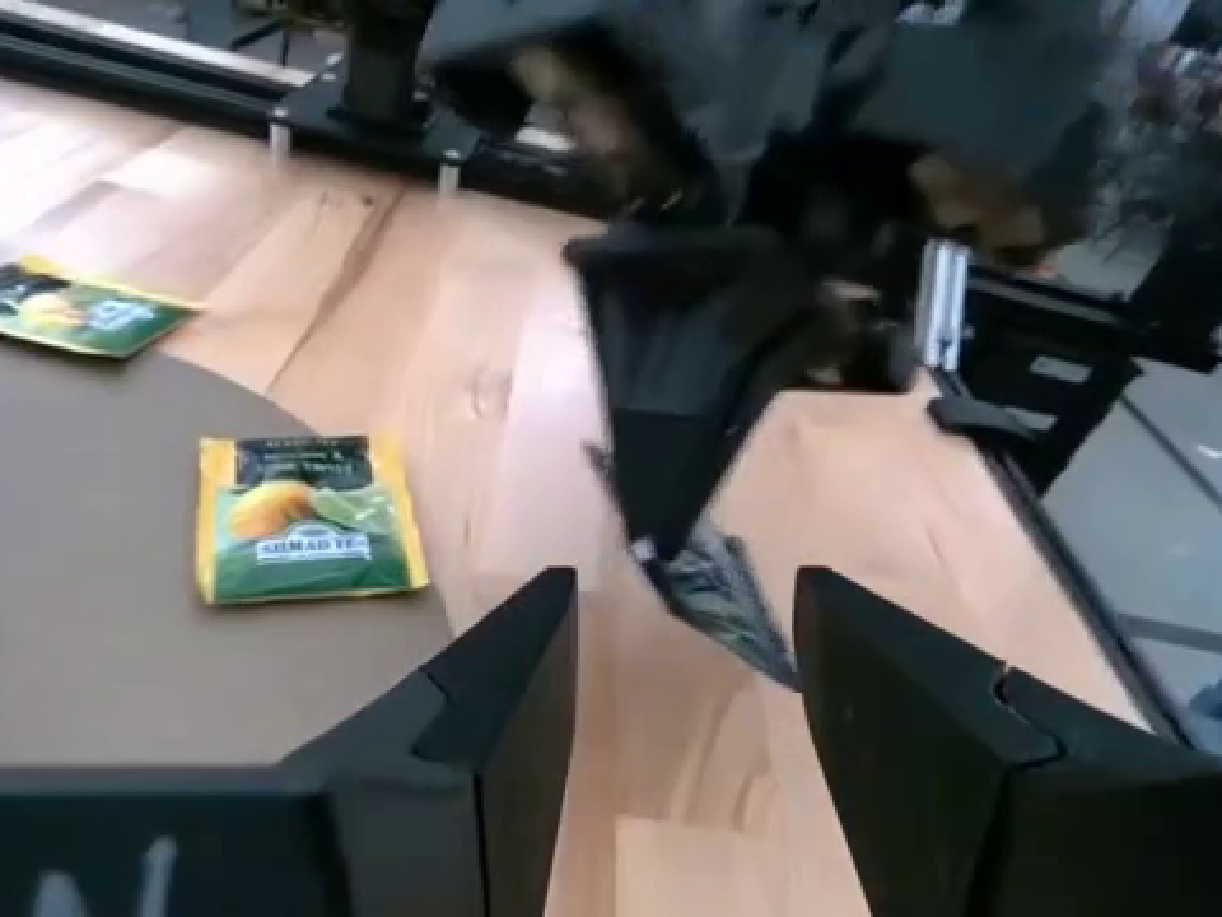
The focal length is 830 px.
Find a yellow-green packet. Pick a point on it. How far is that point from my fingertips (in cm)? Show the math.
Where the fingertips would meet: pixel (691, 609), depth: about 11.0 cm
Yellow-green packet: pixel (306, 518), depth: about 25.6 cm
Forward = object depth - fingertip depth = 25.6 - 11.0 = 14.6 cm
Right of the fingertips: about -10.6 cm
Down from the fingertips: about -0.3 cm
Straight-line distance = sqrt(forward^2 + right^2 + down^2) = sqrt(14.6^2 + (-10.6)^2 + (-0.3)^2) = 18.0 cm
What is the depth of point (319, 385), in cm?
32.8
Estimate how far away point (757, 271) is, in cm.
18.9
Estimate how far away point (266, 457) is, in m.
0.276
